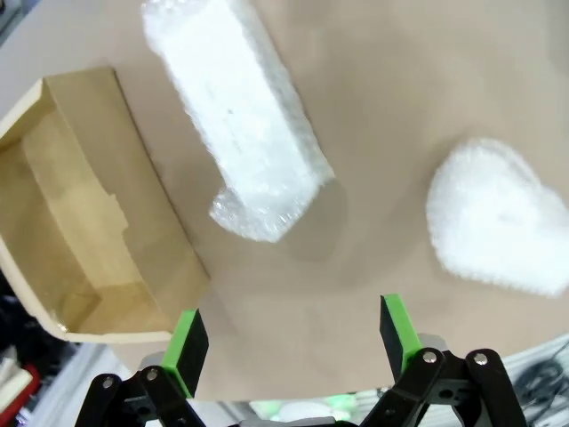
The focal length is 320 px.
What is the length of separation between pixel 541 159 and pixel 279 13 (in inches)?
10.27

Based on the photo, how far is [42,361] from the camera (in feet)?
3.751

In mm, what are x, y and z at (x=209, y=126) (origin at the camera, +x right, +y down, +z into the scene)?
(-46, -54, 184)

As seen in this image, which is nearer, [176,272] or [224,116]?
[224,116]

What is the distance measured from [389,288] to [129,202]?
0.256 metres

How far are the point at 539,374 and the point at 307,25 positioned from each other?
813mm

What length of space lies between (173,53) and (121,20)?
0.432 feet

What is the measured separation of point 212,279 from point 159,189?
0.114 meters

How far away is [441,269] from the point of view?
11.53 inches

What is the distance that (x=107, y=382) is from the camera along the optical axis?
0.088 metres

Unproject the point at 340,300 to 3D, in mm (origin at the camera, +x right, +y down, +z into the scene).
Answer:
(57, 85, 326)

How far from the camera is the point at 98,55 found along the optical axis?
9.62 inches

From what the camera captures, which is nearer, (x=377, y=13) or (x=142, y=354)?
(x=377, y=13)

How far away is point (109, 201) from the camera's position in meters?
0.223

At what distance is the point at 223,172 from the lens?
7.67 inches

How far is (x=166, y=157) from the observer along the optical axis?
28.2cm

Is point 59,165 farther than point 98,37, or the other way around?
point 59,165

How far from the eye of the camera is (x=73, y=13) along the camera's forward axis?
0.740 ft

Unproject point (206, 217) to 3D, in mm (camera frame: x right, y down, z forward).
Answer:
(-76, -1, 304)

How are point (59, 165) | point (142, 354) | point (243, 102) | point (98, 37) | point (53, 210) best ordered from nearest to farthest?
point (243, 102)
point (98, 37)
point (59, 165)
point (53, 210)
point (142, 354)

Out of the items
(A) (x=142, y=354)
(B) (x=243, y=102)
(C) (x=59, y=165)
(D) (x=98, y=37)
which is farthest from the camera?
(A) (x=142, y=354)

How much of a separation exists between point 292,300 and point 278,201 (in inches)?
6.60

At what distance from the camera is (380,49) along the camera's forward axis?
0.708 ft
